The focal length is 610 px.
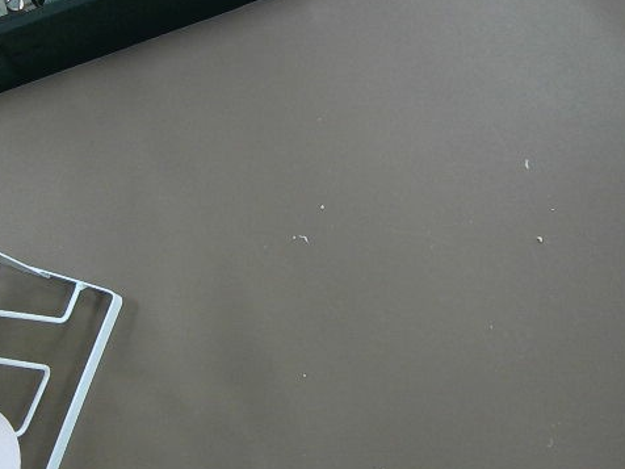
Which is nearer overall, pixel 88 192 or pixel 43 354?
pixel 43 354

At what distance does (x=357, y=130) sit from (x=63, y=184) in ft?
0.704

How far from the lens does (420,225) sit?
1.373 ft

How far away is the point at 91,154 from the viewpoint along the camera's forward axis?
0.448m

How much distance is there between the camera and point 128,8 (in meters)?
0.445

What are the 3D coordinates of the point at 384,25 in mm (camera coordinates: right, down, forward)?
(55, -160, 468)

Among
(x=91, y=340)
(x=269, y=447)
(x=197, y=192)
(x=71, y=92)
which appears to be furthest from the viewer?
(x=71, y=92)

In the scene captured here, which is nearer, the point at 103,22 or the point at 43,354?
the point at 43,354

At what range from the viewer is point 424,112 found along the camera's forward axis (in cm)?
44.4

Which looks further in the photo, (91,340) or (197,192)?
(197,192)

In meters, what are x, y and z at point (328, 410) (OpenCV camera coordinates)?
(0.010, 0.111, 0.385)

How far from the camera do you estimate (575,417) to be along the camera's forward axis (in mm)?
376

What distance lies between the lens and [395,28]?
1.531 ft

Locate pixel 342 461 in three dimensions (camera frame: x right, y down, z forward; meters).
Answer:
(0.018, 0.140, 0.376)

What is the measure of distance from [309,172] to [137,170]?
0.124m

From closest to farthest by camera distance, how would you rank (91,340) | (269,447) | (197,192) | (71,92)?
(269,447), (91,340), (197,192), (71,92)

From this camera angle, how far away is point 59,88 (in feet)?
1.531

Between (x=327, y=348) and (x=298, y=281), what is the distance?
4.9 centimetres

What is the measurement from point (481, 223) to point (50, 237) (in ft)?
0.980

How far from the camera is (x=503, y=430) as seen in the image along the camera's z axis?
37.6cm

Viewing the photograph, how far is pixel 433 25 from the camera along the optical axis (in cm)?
46.6

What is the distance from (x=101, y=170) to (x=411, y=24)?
256 mm

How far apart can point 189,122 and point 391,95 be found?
0.492ft
